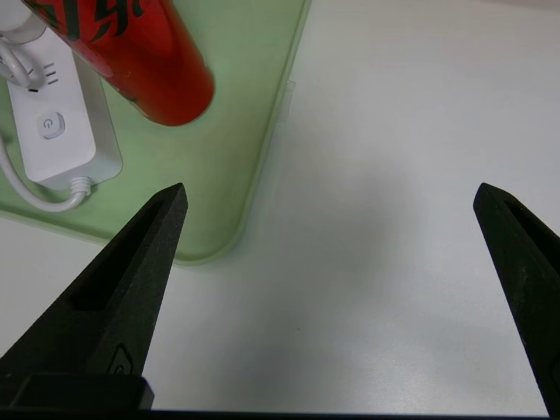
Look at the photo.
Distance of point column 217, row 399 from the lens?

228 millimetres

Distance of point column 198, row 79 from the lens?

240 millimetres

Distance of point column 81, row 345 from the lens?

68 millimetres

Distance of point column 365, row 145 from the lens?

246 millimetres

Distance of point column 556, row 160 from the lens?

225 millimetres

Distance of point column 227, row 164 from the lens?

255 millimetres

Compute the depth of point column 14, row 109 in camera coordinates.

253 millimetres

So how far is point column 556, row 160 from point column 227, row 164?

208 millimetres

